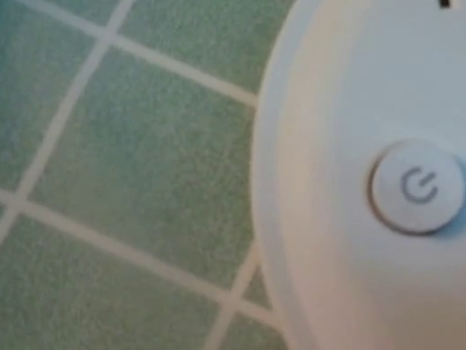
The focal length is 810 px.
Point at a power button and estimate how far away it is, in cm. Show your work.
Pixel: (419, 175)
Edge pixels: (370, 187), (465, 187)
Apparent size = 465 - 370 = 95 px
Physical size ≈ 1.5 cm
Distance from the camera = focal length · physical size / apparent size = 810 · 1.5 / 95 = 12.8 cm
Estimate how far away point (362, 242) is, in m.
0.129
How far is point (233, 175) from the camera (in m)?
0.161
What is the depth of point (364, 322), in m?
0.128
